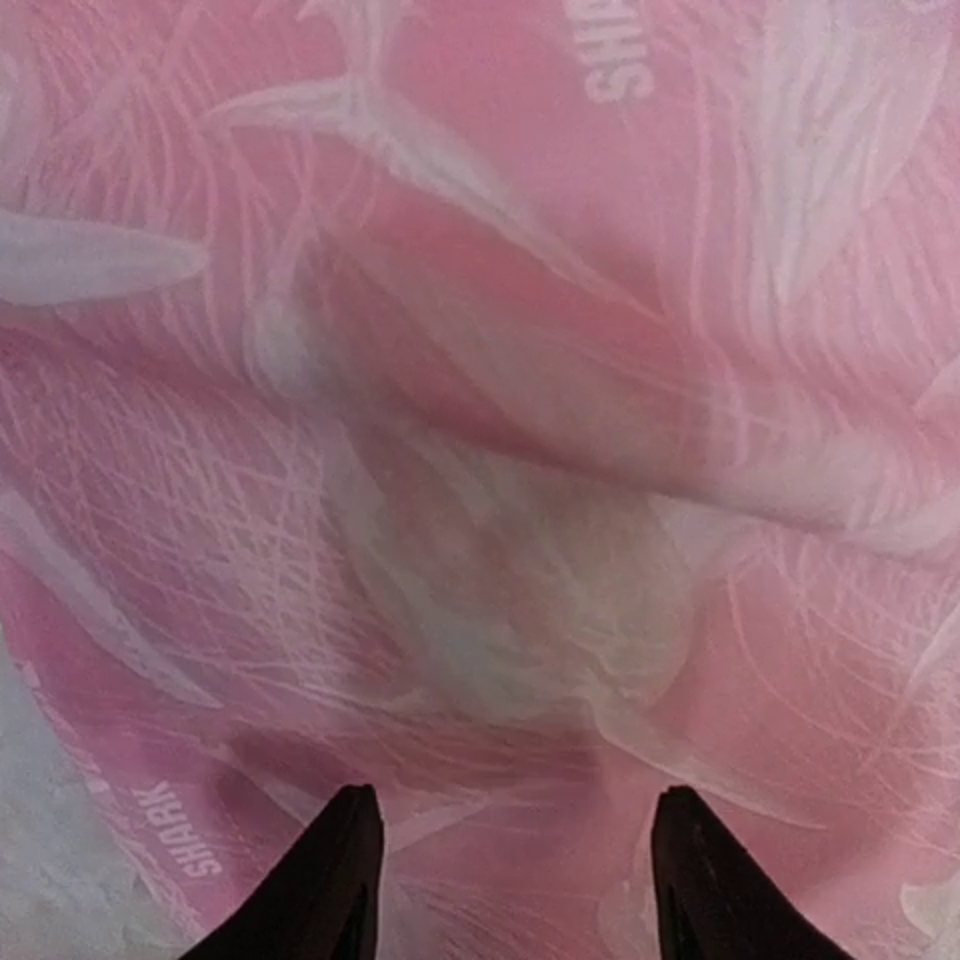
Query: How far above or below the gripper's pointing line is the pink cloth located at (523, 415) in the wrist camera image, in centimeters? Roughly is fine. Count up as positive.
Result: +6
Query: Distance from the jaw tips to the pink cloth located at (523, 415) along the approach axis, in centimeters? Roughly is fine.
Result: 2
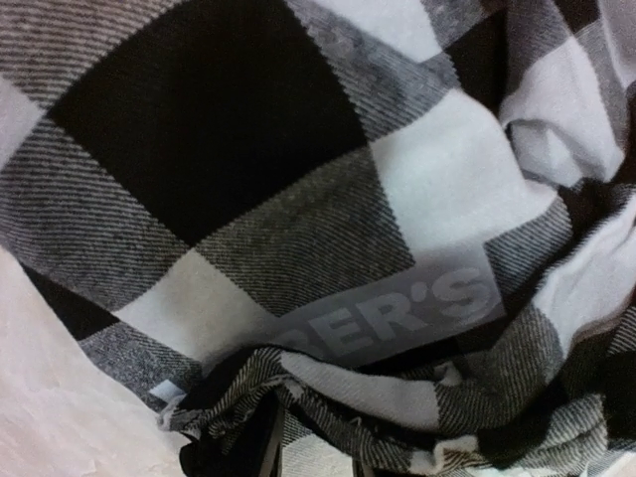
Query: How far above or below the gripper's pointing line is the checked cloth located at (354, 209) in the wrist camera image, in centimeters? Roughly is fine. Count up as positive.
Result: +6
